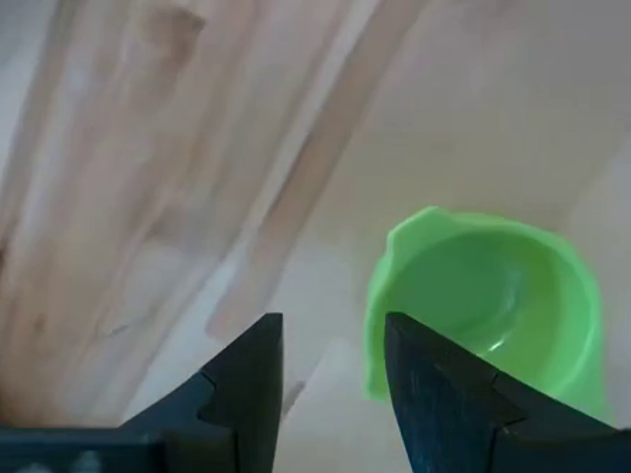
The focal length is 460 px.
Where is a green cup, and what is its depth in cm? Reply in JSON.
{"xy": [479, 273], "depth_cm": 14.9}
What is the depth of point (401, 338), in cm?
9.2
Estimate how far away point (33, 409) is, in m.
0.191
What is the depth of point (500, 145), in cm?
14.7
